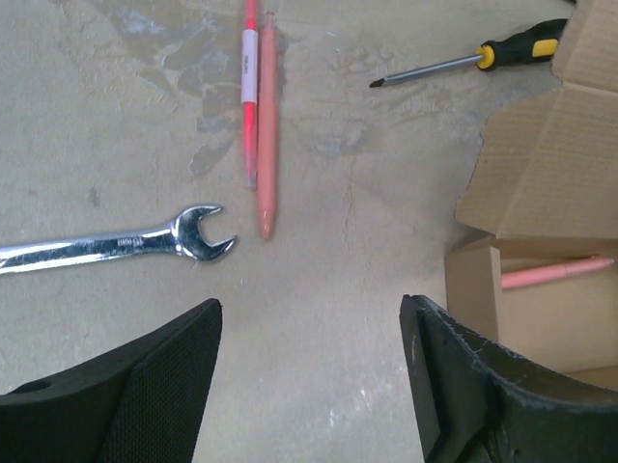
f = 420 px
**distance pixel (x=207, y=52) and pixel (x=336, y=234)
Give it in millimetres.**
From pixel (x=207, y=52) to pixel (x=336, y=234) it is 139 millimeters.

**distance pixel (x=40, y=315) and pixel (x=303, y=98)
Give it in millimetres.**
From pixel (x=40, y=315) to pixel (x=303, y=98) it is 194 millimeters.

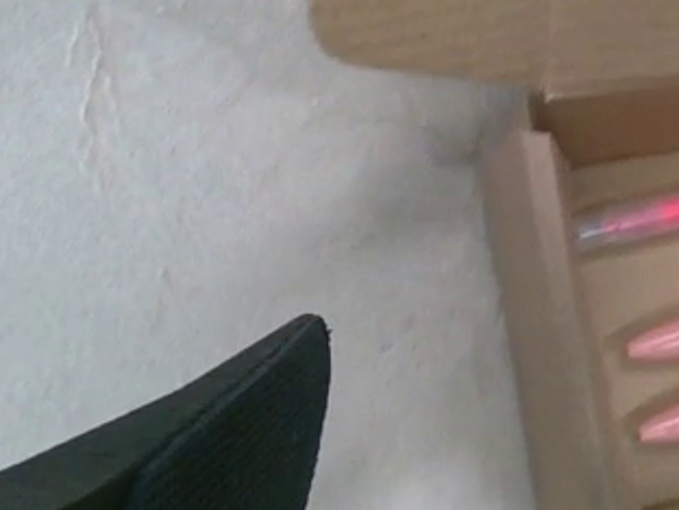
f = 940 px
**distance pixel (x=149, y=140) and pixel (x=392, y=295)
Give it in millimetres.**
From pixel (x=149, y=140) to pixel (x=392, y=295) it is 65 millimeters.

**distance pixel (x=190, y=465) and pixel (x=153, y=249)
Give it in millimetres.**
From pixel (x=190, y=465) to pixel (x=153, y=249) it is 132 millimeters.

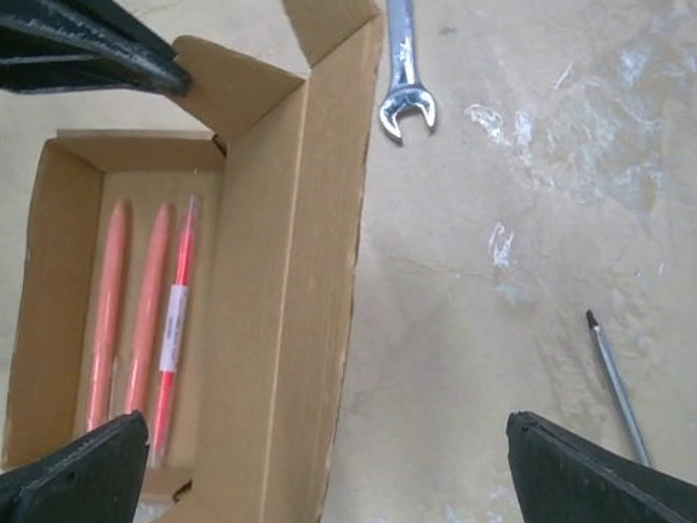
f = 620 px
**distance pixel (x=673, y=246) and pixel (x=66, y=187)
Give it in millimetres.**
From pixel (x=673, y=246) to pixel (x=66, y=187) it is 337 millimeters.

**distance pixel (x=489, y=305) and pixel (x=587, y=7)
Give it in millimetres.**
From pixel (x=489, y=305) to pixel (x=587, y=7) it is 189 millimeters.

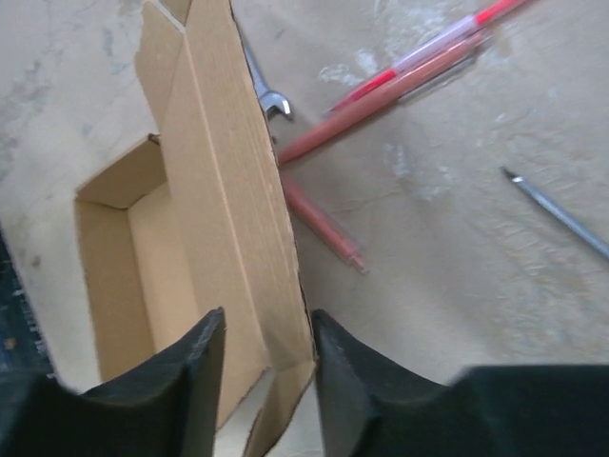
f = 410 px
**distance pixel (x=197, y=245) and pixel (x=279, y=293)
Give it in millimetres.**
From pixel (x=197, y=245) to pixel (x=279, y=293) it is 100 millimeters.

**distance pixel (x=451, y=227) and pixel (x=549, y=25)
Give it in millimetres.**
From pixel (x=451, y=227) to pixel (x=549, y=25) it is 116 millimeters.

